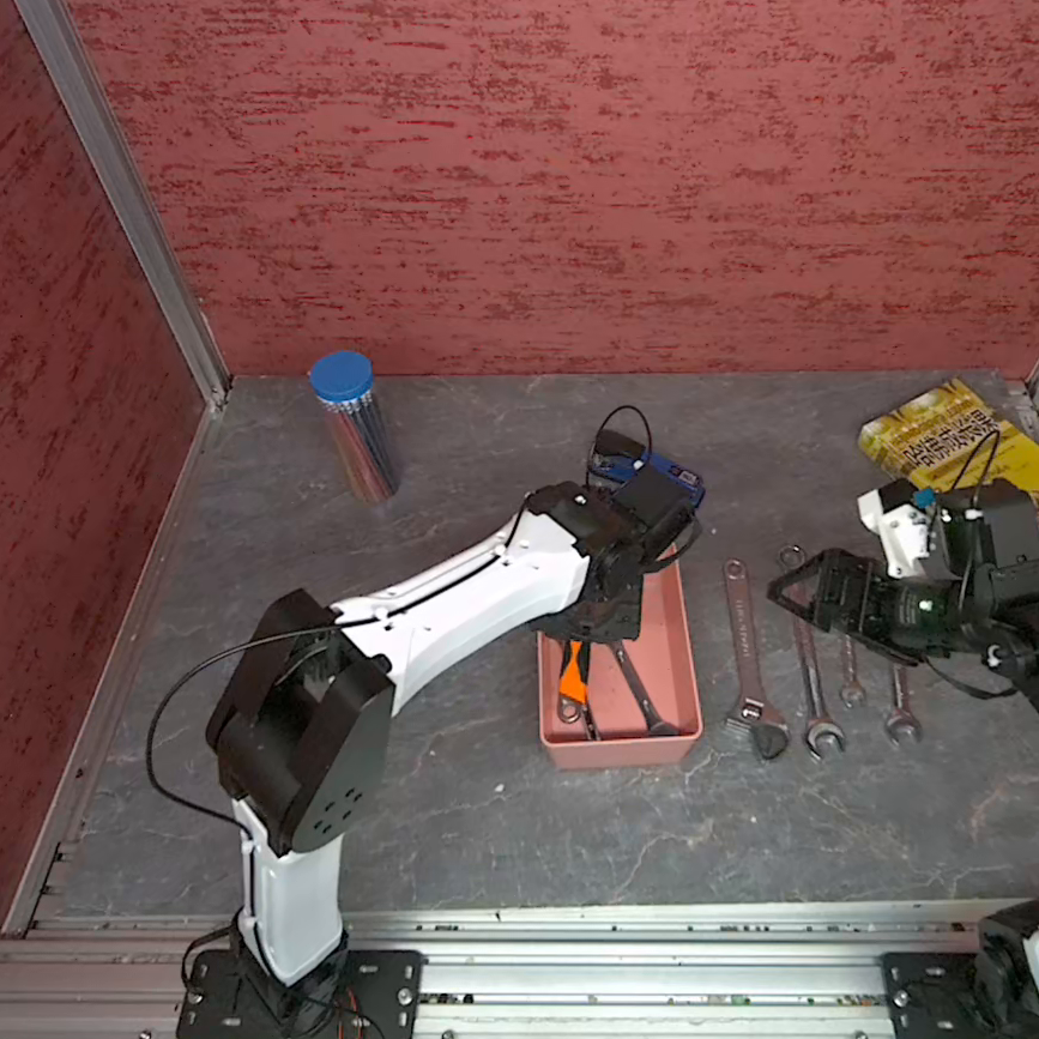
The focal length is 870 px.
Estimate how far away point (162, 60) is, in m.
0.914
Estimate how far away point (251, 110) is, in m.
0.961
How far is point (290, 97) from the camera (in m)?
0.945
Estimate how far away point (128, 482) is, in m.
1.057
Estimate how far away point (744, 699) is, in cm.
93.0
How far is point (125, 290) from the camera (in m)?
1.042
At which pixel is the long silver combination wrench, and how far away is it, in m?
(754, 704), 0.927 m
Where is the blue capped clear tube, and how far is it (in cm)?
(342, 381), 95.4 cm
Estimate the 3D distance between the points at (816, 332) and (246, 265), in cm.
76.7
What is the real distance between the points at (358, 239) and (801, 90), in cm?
55.0
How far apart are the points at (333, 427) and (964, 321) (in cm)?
84.1
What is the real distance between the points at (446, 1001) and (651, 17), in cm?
94.8
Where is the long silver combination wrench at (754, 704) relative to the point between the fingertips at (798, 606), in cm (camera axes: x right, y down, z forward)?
-1.7, 12.5, 12.9
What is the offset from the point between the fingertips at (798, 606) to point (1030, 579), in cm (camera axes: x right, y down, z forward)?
12.1, -5.0, -18.2
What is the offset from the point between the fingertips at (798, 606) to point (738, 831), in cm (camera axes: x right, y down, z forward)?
-4.6, 22.9, 5.4
